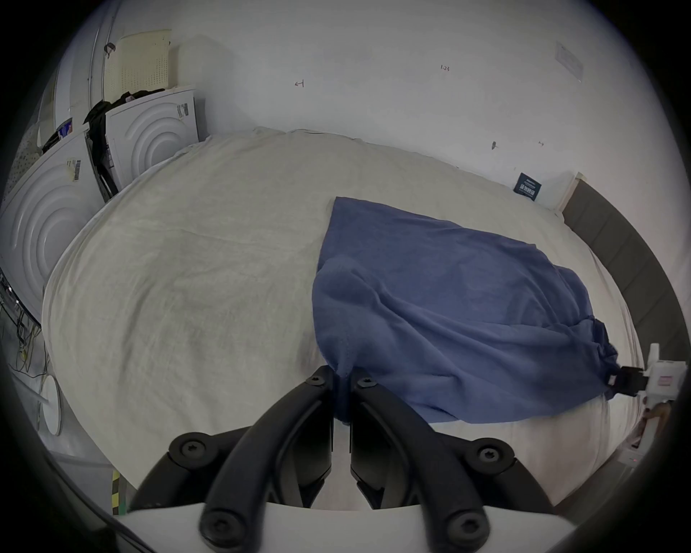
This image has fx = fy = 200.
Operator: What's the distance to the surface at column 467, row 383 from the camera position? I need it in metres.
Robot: Close to 0.153 m.
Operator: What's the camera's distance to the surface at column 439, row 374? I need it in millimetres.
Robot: It's roughly 155 mm from the lens.
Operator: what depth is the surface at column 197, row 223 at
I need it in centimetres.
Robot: 27.4 cm, roughly.
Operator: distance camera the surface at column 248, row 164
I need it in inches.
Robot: Around 17.6 in.
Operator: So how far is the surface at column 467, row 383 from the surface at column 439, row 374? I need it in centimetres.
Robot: Roughly 3.4 cm in a straight line.
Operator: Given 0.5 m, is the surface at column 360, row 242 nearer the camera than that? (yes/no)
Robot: Yes.
